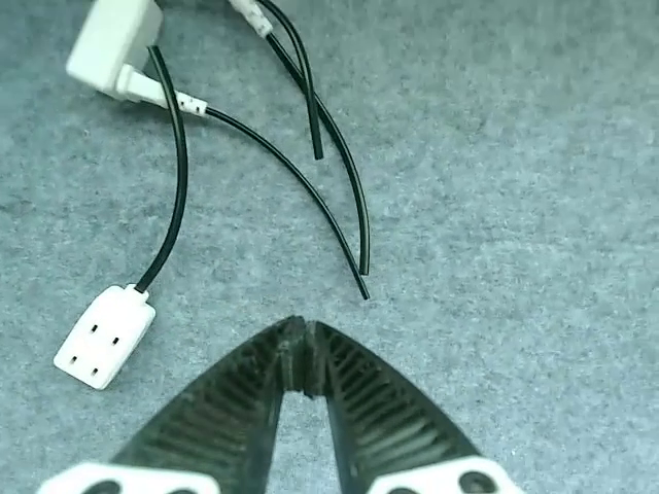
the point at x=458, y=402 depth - 0.262 m
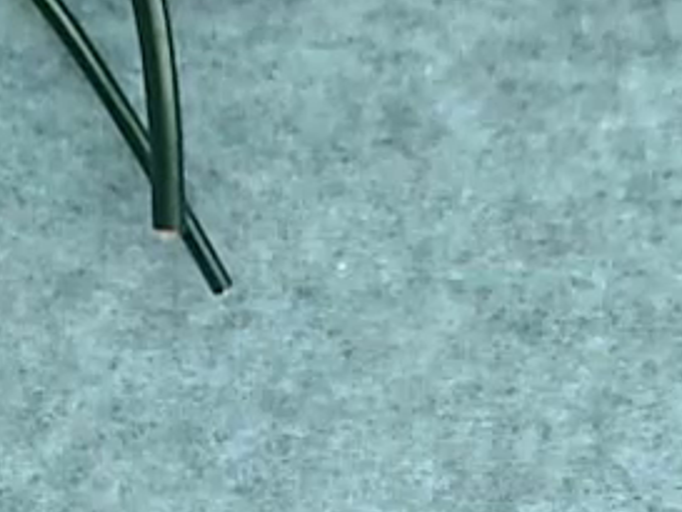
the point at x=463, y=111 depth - 0.166 m
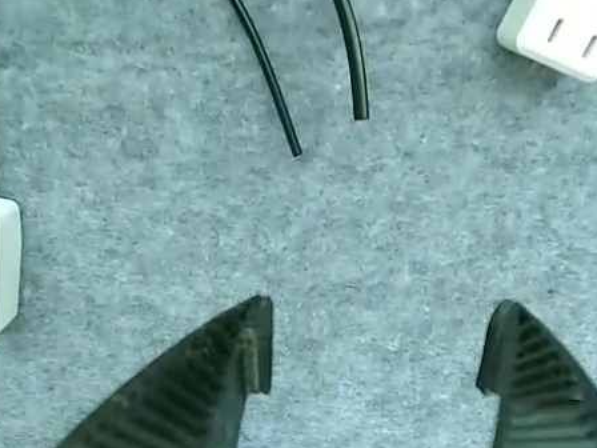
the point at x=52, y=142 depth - 0.208 m
